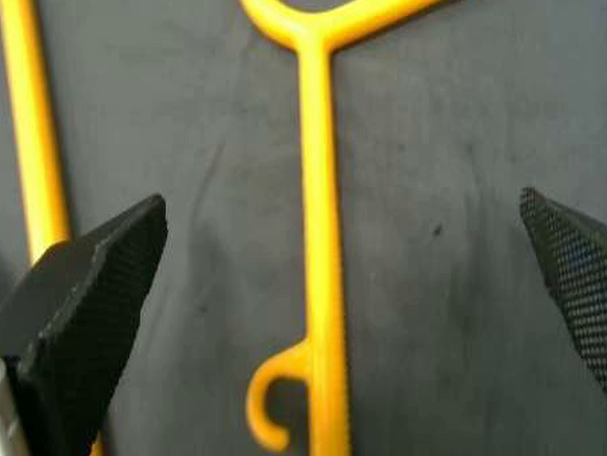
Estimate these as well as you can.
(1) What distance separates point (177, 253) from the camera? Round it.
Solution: approx. 18 cm
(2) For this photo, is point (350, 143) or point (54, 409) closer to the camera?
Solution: point (54, 409)
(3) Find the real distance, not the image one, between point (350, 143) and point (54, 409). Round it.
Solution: approx. 13 cm
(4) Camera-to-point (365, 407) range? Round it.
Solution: approx. 16 cm
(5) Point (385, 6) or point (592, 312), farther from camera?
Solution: point (385, 6)
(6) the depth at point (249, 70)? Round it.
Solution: approx. 19 cm
